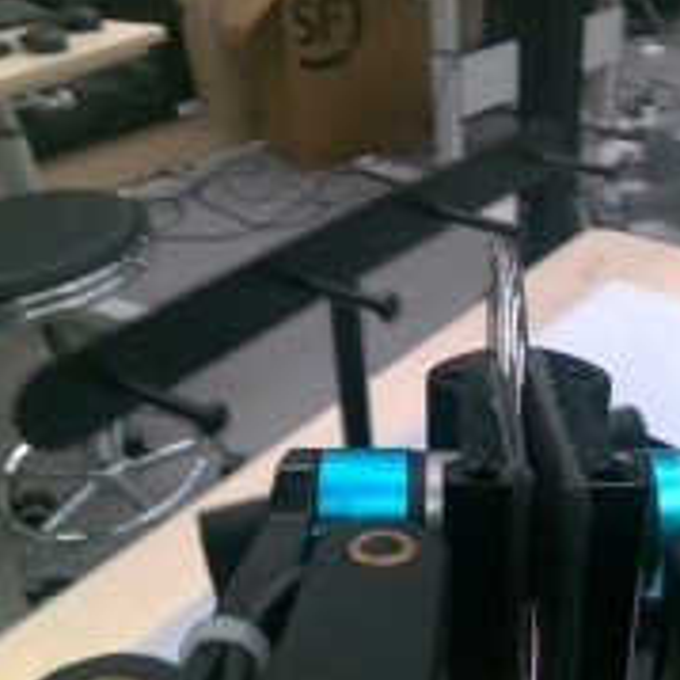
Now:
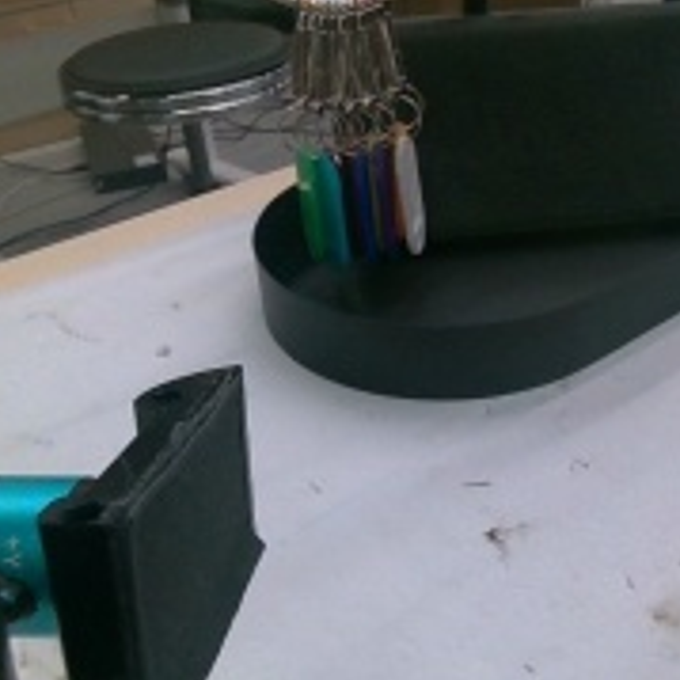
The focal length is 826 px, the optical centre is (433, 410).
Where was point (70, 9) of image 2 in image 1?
out of view
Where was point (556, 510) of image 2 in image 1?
out of view
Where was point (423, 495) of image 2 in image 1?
out of view
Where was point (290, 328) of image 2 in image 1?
out of view
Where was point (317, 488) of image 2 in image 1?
out of view
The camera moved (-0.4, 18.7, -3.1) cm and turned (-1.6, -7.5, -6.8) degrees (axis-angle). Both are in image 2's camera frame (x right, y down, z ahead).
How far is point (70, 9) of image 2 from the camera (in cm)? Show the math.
Same point in image 1: out of view, so can't triangulate
Depth: about 162.0 cm
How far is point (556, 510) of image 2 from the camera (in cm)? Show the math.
Same point in image 1: out of view, so can't triangulate
Depth: about 23.7 cm
